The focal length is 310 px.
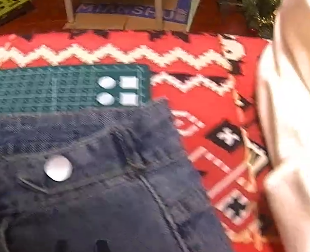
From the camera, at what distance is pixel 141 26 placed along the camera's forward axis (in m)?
1.196

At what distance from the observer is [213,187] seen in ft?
0.690

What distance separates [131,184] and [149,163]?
0.019 meters

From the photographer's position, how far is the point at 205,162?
8.75 inches

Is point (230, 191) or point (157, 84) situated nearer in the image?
point (230, 191)

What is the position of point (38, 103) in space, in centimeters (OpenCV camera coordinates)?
(-9.6, -2.0, 24.8)

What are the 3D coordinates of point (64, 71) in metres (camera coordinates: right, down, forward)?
(-0.080, -0.051, 0.274)

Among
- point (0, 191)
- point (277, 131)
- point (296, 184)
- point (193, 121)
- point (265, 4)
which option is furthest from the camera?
point (265, 4)

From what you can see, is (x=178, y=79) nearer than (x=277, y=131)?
No

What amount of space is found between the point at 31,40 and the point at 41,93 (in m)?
0.089

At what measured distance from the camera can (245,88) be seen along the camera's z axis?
10.82 inches

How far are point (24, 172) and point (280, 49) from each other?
0.770ft

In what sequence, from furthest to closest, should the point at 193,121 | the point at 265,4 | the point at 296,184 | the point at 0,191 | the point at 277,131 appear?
the point at 265,4 > the point at 193,121 > the point at 277,131 > the point at 0,191 > the point at 296,184

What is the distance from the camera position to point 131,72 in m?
0.276

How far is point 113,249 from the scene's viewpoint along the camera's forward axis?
6.55 inches

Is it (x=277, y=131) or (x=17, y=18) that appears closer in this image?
(x=277, y=131)

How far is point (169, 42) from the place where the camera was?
1.016 feet

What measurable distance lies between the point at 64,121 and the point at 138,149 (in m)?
0.065

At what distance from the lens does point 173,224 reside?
7.07 inches

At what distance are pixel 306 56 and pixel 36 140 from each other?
21.5 cm

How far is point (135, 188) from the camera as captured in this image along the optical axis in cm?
19.1

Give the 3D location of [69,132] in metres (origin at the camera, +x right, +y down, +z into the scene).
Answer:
(-0.061, 0.005, 0.221)

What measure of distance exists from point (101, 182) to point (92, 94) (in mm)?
92
